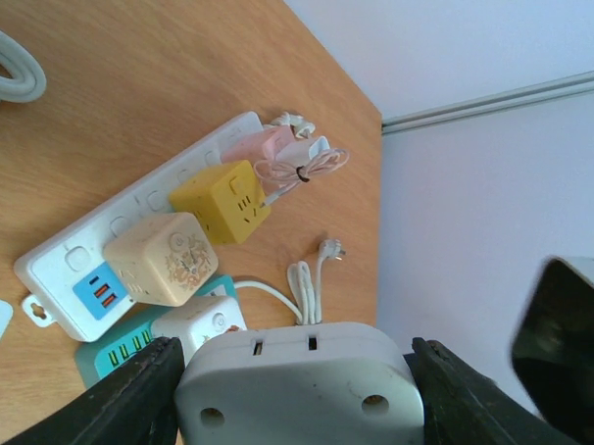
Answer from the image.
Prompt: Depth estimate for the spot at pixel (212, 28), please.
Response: About 0.457 m

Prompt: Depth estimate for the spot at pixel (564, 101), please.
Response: About 0.729 m

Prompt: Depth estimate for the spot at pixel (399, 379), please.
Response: About 0.079 m

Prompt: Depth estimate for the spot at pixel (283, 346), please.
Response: About 0.085 m

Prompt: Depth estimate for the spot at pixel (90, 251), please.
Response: About 0.289 m

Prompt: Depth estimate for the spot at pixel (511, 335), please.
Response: About 0.685 m

